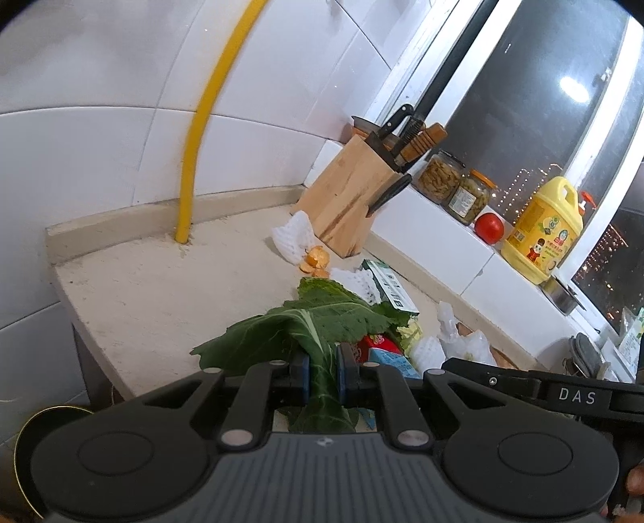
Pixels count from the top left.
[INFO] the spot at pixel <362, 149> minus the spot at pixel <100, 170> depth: 26.5cm
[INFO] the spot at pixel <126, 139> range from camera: 24.9cm
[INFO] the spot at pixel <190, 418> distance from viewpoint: 6.1cm
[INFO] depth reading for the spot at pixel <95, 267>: 26.7cm
